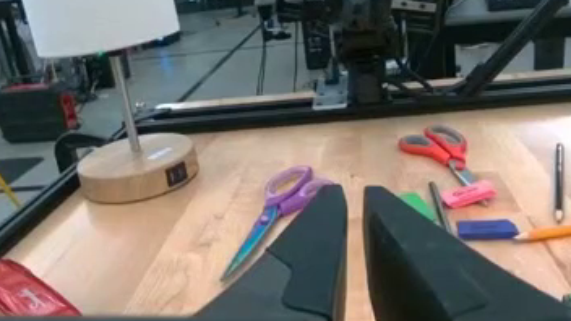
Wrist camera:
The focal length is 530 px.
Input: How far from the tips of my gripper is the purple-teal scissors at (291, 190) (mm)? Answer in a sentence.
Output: Distance is 439 mm.
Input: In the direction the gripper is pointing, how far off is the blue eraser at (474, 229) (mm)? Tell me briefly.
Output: Looks like 285 mm.
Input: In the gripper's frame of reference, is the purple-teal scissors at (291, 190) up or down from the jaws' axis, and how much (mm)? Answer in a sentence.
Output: Go 198 mm down.
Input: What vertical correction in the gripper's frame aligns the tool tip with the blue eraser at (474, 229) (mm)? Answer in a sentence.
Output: The TCP, moving up or down in the gripper's own frame to center on the blue eraser at (474, 229), needs to go 180 mm down.
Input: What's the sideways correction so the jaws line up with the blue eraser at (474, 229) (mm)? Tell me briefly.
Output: 128 mm right, approximately.
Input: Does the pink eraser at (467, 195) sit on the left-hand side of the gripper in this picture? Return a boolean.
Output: False
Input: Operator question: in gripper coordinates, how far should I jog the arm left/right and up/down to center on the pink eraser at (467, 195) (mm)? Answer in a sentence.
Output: Move the gripper 139 mm right and 178 mm down.
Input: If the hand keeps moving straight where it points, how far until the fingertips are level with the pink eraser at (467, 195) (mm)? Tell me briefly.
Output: Estimated 342 mm.
